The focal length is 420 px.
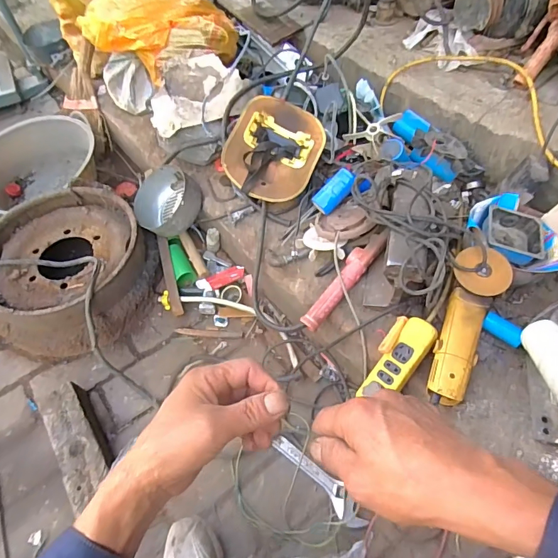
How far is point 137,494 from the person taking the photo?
30.0 centimetres

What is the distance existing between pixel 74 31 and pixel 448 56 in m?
1.202

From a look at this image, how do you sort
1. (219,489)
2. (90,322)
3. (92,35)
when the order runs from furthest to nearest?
1. (92,35)
2. (90,322)
3. (219,489)

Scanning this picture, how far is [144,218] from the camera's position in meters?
1.153

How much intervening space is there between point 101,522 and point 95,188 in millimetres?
1038

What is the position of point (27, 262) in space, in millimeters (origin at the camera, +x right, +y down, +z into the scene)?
(-646, -43, 1069)

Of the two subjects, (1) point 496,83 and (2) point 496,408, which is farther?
(1) point 496,83

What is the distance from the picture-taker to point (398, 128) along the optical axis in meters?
1.073

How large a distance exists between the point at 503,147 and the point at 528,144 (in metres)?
0.059

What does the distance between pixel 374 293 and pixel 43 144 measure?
129.9 cm

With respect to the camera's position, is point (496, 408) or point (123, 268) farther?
point (123, 268)

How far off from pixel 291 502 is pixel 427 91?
98.4 centimetres

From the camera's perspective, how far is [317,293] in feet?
2.962

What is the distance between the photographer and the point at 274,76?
3.842 ft

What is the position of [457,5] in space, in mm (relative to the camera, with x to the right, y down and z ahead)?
(431, -660, 1006)

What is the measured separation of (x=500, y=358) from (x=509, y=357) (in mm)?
15

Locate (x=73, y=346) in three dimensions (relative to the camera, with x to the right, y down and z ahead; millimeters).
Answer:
(-493, 162, 999)

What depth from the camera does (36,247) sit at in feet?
3.593

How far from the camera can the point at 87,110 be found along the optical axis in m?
1.376

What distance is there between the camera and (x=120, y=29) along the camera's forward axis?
118.1 cm

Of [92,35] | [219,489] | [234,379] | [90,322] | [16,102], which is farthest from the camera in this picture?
[16,102]

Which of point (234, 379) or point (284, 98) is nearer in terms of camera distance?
point (234, 379)

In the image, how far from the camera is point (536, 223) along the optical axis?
2.749 feet
